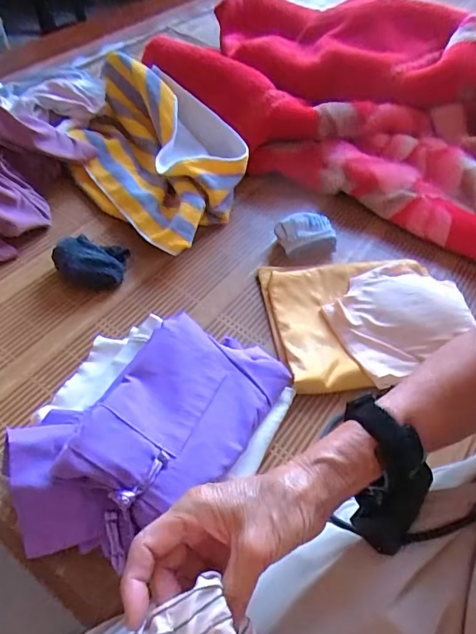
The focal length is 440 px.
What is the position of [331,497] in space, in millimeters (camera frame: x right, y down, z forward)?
(59, 115, 277)

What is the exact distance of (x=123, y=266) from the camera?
568 mm

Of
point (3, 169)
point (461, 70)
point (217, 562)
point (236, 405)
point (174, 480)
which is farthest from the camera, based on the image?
point (461, 70)

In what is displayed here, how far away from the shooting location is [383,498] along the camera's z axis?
0.306 metres

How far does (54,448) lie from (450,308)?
0.453 meters

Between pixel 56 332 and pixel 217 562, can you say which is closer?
pixel 217 562

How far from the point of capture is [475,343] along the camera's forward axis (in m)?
0.319

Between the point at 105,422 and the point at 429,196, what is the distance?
0.560 m

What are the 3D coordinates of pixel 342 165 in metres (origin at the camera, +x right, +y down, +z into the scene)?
(0.162, -0.234, 0.673)

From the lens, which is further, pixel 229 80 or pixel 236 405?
pixel 229 80

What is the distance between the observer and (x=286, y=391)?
478mm

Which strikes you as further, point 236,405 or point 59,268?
point 59,268

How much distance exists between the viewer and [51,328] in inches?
20.87

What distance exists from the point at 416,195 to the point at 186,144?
1.214ft

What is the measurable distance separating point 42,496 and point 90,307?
0.242m

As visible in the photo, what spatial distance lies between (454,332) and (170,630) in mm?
421

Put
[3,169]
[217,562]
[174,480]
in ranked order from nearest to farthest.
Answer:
[217,562]
[174,480]
[3,169]

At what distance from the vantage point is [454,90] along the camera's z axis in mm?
698

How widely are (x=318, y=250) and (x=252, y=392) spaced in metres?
0.265

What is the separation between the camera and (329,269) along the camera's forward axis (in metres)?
0.579

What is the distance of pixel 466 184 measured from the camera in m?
0.652

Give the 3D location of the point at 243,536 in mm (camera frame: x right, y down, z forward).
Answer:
(3, 127, 253)

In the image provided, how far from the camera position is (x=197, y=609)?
0.783ft
